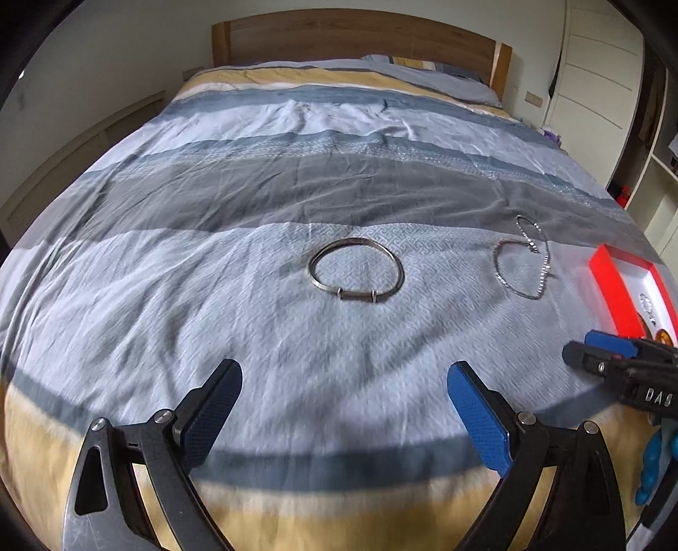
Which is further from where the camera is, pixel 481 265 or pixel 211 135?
pixel 211 135

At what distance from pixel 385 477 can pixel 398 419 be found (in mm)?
33

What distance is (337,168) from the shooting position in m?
0.294

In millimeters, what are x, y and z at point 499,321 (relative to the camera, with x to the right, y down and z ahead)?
(116, 24, 170)

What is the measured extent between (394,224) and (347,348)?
132 mm

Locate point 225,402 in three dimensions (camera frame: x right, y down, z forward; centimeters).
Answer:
(-4.7, 4.5, 8.9)

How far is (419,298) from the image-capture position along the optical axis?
0.589 ft

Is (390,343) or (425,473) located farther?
(390,343)

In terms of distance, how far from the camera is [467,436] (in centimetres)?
11.9

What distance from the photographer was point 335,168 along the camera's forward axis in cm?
29.6

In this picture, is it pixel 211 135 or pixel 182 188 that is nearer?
pixel 182 188

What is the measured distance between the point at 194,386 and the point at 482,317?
199mm

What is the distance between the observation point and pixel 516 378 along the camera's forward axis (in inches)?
5.54

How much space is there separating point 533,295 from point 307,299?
19.5 centimetres

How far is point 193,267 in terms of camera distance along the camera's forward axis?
186 millimetres

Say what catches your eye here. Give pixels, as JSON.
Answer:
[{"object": "white wardrobe", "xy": [601, 64]}, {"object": "silver chain necklace", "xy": [523, 262]}, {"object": "silver bangle", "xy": [357, 271]}, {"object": "wooden headboard", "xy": [355, 33]}, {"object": "red-rimmed white tray", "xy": [609, 288]}, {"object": "low panelled wall", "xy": [87, 136]}]

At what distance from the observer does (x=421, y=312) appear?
0.172 m

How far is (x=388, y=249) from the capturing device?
210 mm
